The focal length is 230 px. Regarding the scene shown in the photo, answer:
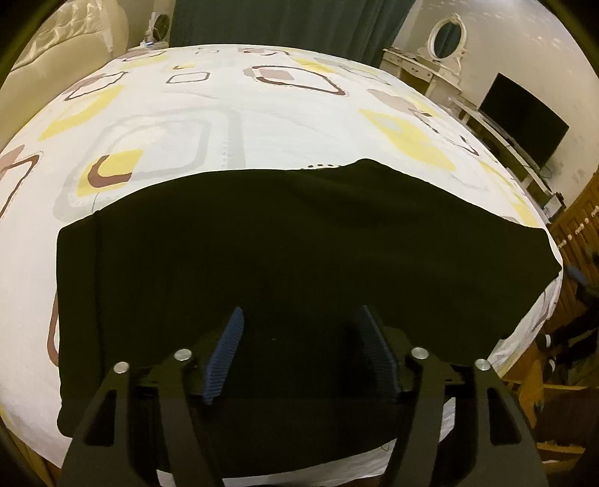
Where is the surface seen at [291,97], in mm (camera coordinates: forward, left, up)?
(375, 20, 296)

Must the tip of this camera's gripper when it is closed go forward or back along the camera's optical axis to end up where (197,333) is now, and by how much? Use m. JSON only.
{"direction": "back", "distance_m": 0.020}

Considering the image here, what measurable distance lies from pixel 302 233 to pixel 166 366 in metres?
0.12

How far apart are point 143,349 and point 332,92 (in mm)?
600

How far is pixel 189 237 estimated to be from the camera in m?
0.14

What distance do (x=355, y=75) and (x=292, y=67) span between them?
1.062 feet

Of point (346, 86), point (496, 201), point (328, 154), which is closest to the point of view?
point (328, 154)

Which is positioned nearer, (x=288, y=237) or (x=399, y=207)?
(x=288, y=237)

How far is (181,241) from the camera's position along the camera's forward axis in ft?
0.45

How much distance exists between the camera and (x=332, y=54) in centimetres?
208.6

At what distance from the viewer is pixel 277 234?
0.520 feet

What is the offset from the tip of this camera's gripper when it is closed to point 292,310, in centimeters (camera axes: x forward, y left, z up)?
(0.2, 0.5, -0.1)

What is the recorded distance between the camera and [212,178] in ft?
0.55

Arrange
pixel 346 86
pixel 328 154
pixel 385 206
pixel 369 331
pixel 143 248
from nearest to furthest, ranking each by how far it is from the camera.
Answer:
pixel 369 331 → pixel 143 248 → pixel 385 206 → pixel 328 154 → pixel 346 86

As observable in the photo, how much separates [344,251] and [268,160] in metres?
0.14

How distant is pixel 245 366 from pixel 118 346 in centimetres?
7.7

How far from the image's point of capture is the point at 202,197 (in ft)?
0.51

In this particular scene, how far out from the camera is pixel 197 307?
0.390ft

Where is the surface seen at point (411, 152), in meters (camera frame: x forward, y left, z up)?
(0.352, -0.198, 0.176)

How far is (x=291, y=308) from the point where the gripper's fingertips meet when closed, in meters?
0.007

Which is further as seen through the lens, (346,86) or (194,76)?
(346,86)

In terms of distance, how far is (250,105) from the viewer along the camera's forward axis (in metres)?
0.32

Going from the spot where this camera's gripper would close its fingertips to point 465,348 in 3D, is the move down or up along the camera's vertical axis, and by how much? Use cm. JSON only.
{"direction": "down", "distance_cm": 4.8}

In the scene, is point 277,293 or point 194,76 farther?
point 194,76

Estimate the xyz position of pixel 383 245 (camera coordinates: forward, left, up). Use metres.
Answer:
(0.181, -0.067, 0.004)

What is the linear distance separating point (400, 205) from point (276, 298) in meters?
0.16

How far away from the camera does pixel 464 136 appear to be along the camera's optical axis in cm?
64.0
